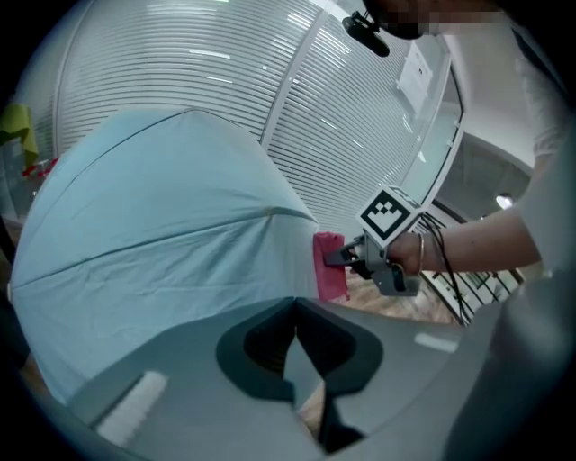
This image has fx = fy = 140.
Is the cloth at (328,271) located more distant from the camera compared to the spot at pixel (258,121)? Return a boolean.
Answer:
False
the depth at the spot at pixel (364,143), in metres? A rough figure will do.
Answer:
0.65 metres.
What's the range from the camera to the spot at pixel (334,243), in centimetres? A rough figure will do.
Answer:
27 centimetres.
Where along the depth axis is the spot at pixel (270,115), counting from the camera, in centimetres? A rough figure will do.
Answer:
43 centimetres.
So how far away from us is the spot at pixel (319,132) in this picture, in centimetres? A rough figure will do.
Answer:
55 centimetres.
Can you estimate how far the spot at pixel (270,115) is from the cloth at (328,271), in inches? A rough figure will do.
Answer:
23 inches.
